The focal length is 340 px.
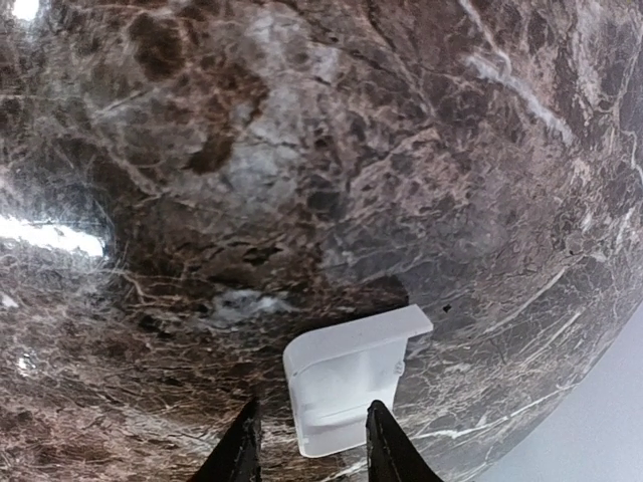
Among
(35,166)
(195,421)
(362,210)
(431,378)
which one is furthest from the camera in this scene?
(431,378)

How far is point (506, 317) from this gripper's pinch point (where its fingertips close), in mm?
76

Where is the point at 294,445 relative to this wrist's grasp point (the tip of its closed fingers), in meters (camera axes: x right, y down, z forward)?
(-0.007, 0.024, 0.020)

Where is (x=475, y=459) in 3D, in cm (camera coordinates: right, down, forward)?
(13.3, 17.7, 22.1)

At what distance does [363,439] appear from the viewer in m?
0.111

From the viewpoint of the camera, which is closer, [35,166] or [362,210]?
[35,166]

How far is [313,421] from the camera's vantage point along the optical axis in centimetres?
10.0

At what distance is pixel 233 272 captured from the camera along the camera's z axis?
0.068 metres

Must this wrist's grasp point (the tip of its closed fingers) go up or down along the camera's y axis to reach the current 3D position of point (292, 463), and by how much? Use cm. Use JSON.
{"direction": "down", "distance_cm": 4.0}

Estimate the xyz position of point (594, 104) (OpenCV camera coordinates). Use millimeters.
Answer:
(83, -40, 72)

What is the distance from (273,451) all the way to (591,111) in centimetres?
15.6

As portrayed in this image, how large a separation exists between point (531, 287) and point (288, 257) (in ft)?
0.300

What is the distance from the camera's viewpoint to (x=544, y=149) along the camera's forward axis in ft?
0.245

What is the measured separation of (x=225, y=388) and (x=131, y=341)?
0.096ft

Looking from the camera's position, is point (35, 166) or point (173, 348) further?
point (173, 348)

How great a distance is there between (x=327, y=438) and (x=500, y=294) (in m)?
0.076

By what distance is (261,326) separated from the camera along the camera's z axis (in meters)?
0.077

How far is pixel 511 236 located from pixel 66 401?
13.6 cm

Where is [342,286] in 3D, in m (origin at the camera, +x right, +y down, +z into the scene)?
(0.007, 0.010, 0.078)

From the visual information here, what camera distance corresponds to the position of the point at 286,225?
0.066 metres

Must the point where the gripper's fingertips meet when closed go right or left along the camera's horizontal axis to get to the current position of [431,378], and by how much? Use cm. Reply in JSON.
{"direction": "right", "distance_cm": 4.3}

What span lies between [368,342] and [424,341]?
0.099 ft

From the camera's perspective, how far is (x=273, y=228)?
0.065m

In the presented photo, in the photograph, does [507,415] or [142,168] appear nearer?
[142,168]

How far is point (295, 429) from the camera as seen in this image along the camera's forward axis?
4.19 inches

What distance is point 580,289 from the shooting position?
123 millimetres

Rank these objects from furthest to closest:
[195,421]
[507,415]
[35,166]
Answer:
1. [507,415]
2. [195,421]
3. [35,166]
